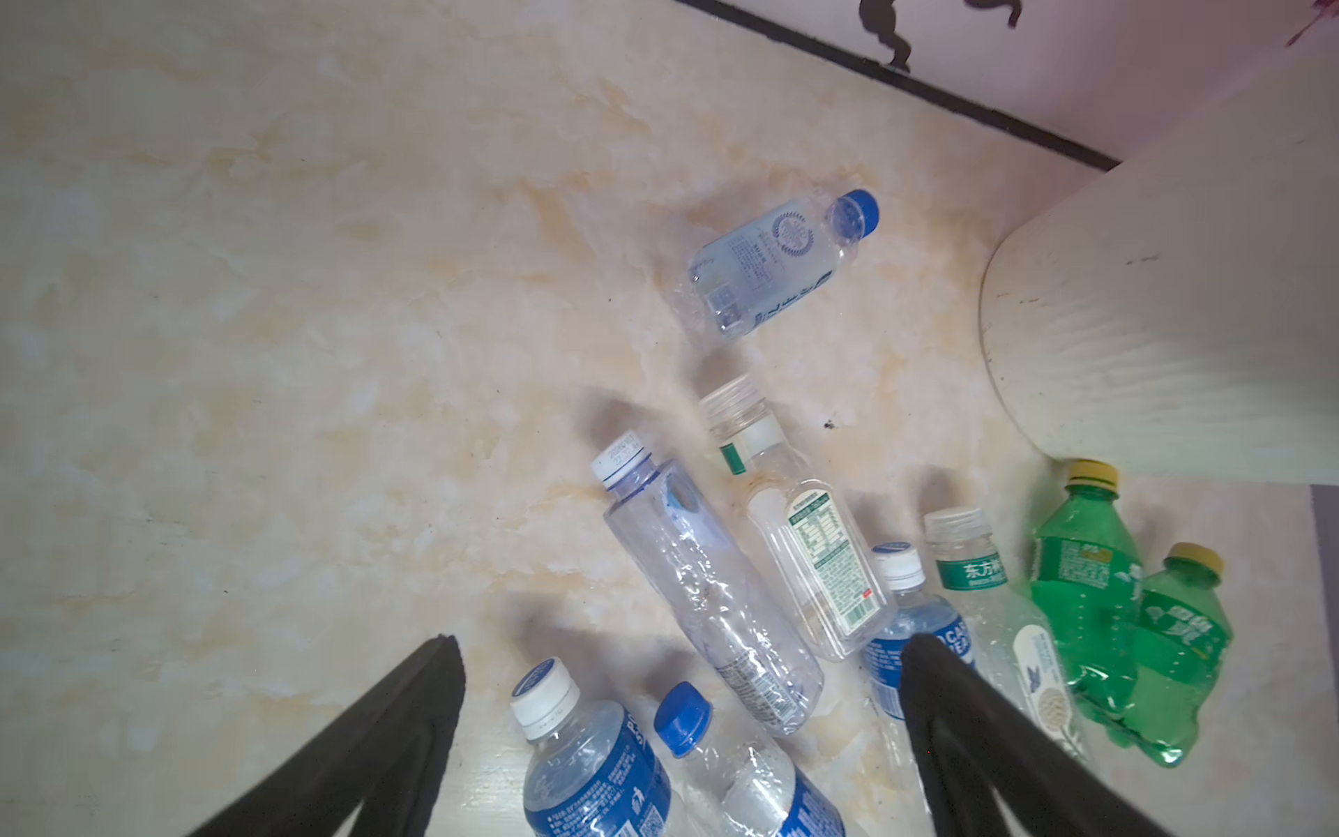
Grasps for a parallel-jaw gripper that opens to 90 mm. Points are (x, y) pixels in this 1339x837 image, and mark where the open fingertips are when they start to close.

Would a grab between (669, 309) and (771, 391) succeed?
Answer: No

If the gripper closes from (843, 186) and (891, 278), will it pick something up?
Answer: No

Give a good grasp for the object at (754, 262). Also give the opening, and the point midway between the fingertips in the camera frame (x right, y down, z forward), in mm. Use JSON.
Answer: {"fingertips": [[755, 211], [810, 312]], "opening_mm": 76, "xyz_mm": [73, -88, 325]}

